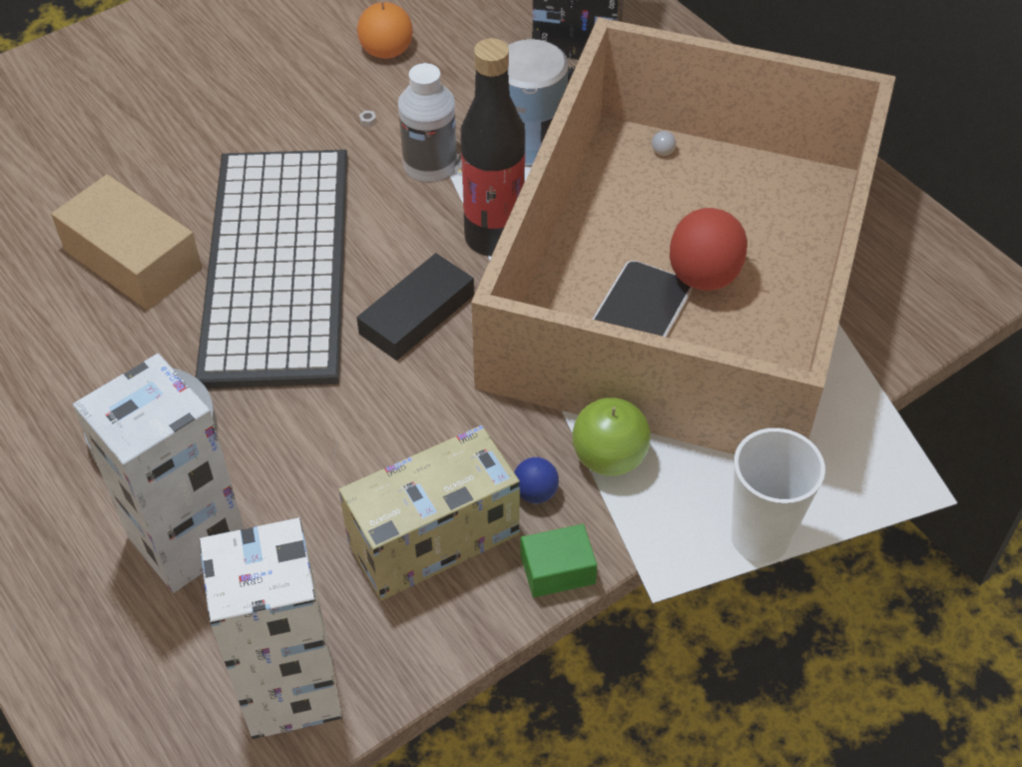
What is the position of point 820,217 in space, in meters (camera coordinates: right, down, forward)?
(0.312, -0.167, 1.409)

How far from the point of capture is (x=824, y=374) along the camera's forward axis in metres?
1.138

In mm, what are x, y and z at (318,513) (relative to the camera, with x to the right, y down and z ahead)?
(-165, 112, 1200)

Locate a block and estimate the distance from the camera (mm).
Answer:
(558,560), 1134 mm

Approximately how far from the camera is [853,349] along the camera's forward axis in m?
1.309

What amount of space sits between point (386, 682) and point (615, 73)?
0.687 meters

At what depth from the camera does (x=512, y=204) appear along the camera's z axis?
1.332 m

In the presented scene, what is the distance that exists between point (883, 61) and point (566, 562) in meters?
0.821

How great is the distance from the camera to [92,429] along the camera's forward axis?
1.028 metres

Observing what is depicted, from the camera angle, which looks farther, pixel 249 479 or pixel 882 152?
pixel 882 152

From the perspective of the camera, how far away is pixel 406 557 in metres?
1.118

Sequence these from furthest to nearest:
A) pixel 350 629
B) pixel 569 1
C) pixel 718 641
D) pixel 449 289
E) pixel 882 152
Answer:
pixel 718 641 → pixel 882 152 → pixel 569 1 → pixel 449 289 → pixel 350 629

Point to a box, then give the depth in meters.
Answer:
(127, 241), 1.323 meters

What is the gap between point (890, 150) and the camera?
1698 mm

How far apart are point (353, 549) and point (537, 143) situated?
0.491 m

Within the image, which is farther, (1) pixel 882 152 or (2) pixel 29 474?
(1) pixel 882 152

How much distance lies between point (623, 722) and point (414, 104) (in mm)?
903

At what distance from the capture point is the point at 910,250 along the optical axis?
1.387 meters

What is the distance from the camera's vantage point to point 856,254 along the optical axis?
1384 mm
